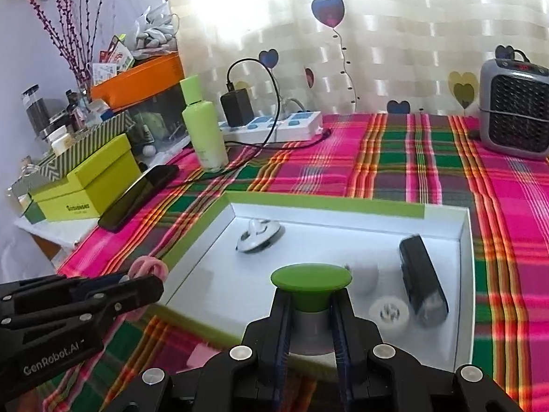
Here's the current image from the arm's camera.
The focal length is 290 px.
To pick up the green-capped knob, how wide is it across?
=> About 2.6 cm.
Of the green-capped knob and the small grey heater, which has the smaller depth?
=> The green-capped knob.
